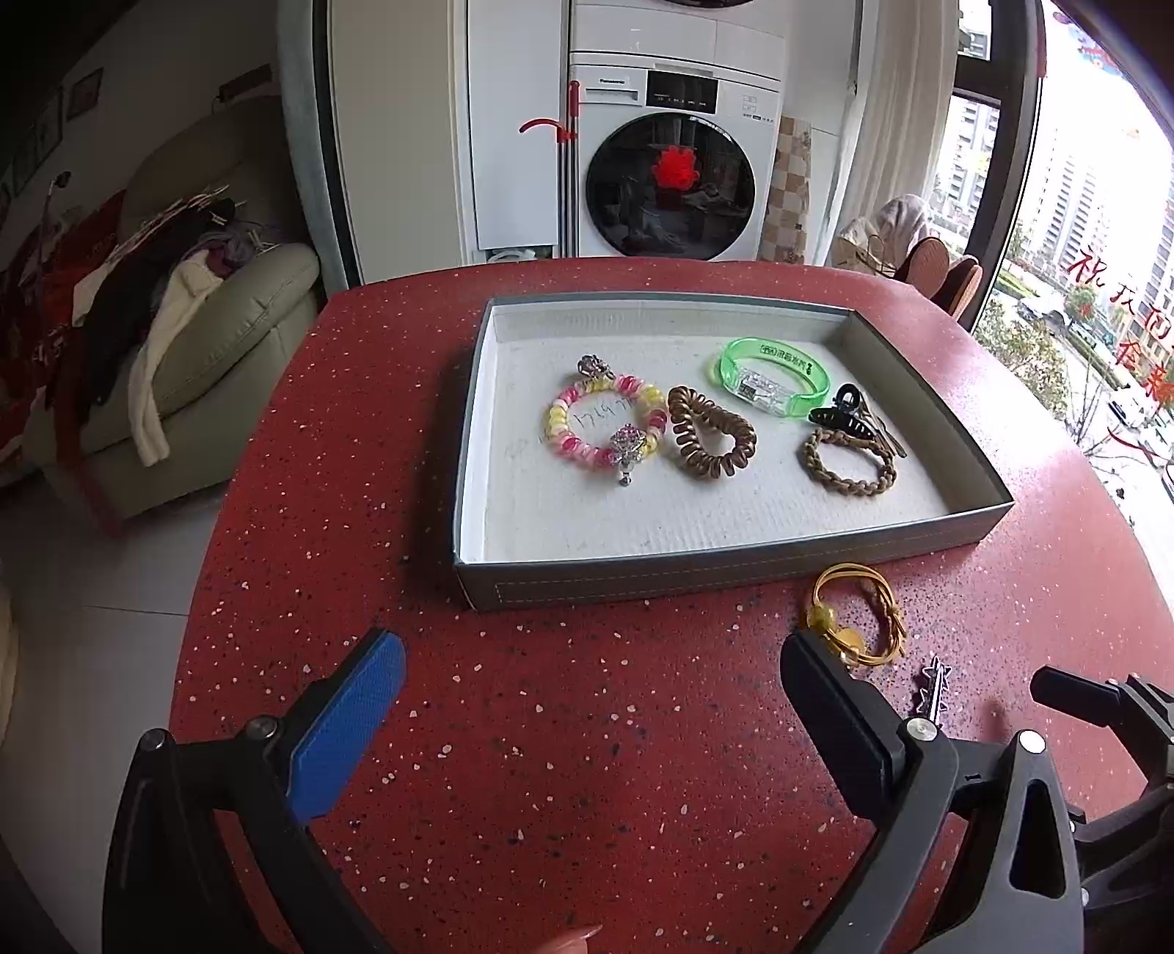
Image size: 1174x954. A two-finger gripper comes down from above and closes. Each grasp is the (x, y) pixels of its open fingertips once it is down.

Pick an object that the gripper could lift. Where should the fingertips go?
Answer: [[651, 409], [753, 484]]

